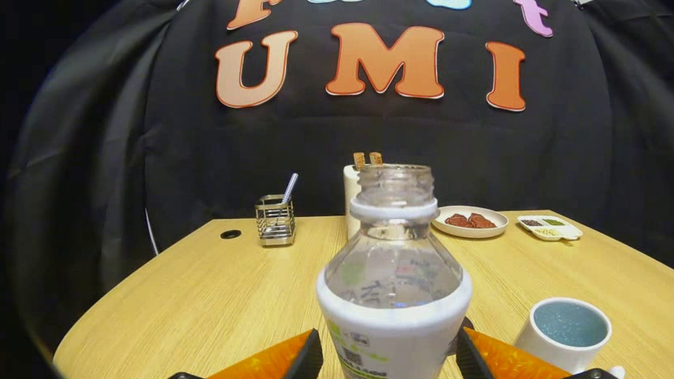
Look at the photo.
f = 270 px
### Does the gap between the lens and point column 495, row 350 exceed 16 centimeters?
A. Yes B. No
B. No

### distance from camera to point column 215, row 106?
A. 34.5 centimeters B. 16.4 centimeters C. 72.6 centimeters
C. 72.6 centimeters

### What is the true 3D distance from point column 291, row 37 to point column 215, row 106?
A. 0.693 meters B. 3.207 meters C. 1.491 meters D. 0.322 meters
D. 0.322 meters

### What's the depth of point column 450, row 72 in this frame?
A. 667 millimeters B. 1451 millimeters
A. 667 millimeters

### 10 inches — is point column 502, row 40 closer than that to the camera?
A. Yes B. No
B. No

